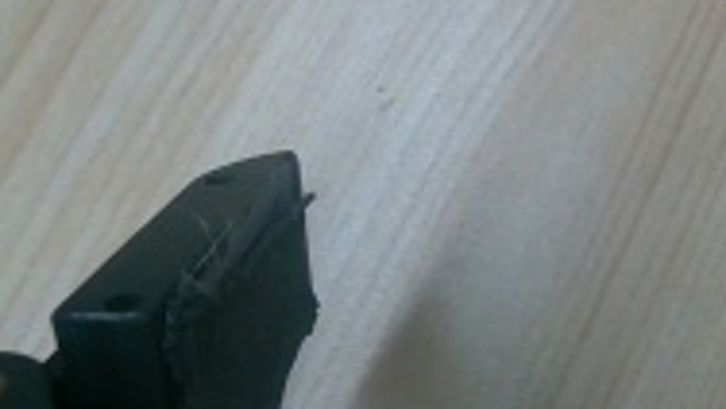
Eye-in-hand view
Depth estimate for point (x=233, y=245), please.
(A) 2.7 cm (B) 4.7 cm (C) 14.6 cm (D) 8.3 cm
(D) 8.3 cm

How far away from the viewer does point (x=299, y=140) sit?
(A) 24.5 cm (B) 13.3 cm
(B) 13.3 cm

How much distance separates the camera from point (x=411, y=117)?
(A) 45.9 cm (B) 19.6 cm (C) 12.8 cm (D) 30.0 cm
(C) 12.8 cm

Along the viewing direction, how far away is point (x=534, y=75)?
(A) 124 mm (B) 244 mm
(A) 124 mm

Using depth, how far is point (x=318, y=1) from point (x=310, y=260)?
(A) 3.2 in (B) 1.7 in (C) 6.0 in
(B) 1.7 in

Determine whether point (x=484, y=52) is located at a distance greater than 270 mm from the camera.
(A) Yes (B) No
(B) No

